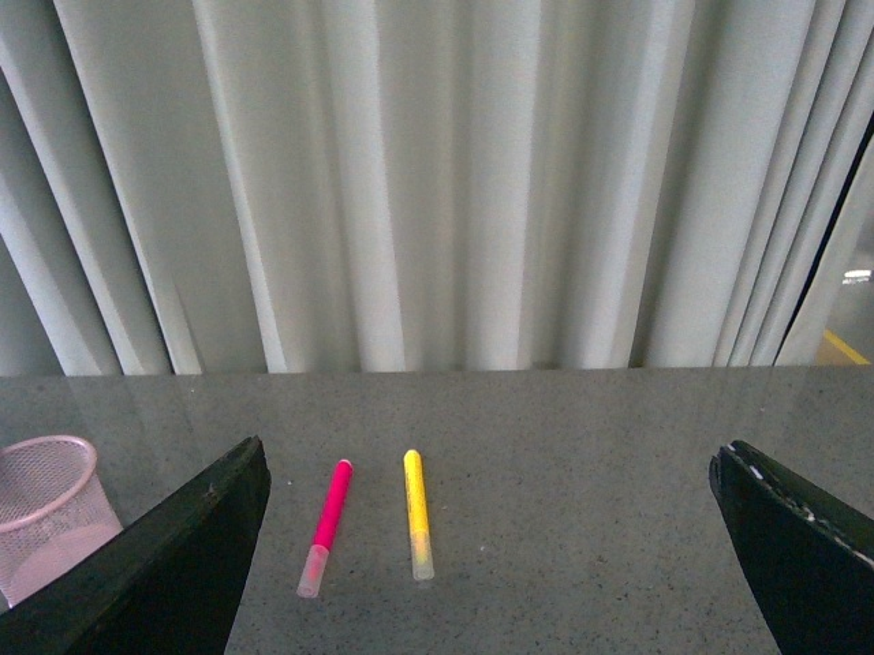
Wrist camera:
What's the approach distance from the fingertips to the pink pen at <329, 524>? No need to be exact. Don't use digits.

twenty-three centimetres

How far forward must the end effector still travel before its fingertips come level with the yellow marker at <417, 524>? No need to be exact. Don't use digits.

twenty-three centimetres

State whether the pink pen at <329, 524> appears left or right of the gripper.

left

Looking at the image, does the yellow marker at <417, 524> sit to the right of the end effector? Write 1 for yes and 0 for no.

0

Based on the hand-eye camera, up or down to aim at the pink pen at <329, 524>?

down

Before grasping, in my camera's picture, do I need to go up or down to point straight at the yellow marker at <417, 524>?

down

